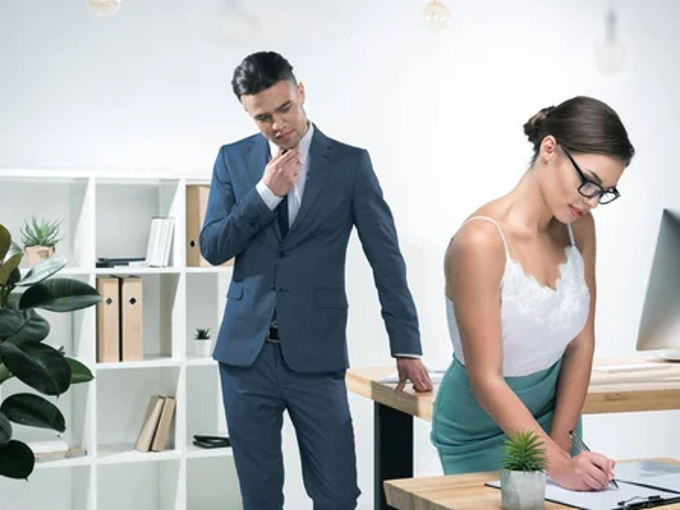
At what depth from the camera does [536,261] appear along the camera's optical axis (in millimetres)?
2632

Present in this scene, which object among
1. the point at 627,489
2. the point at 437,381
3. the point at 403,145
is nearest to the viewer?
the point at 627,489

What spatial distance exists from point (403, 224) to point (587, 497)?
12.6 feet

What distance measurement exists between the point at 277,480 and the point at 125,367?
165 cm

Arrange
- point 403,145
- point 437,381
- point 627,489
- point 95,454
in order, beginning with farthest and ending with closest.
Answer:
point 403,145 → point 95,454 → point 437,381 → point 627,489

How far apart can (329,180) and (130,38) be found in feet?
6.95

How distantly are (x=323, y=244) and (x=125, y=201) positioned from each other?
199cm

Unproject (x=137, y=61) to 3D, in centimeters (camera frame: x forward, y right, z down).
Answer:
(547, -93, -88)

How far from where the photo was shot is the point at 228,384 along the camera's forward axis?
12.0 ft

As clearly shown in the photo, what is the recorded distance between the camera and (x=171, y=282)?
5325 millimetres

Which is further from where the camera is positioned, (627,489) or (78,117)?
(78,117)

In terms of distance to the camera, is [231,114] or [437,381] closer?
[437,381]

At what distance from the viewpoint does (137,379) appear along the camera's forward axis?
546 cm

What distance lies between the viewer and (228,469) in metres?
5.50

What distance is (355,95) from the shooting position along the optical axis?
5890 millimetres

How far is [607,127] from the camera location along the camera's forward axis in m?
2.54

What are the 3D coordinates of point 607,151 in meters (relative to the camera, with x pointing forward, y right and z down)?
(2.53, 0.57, -0.22)

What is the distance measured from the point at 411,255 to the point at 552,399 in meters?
3.30

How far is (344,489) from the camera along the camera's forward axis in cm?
368

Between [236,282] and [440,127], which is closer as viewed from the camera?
[236,282]

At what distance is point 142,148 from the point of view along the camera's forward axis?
5.48 metres

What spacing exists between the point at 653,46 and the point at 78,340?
3573mm

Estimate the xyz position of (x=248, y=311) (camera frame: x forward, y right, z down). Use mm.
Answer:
(3637, -278, 172)
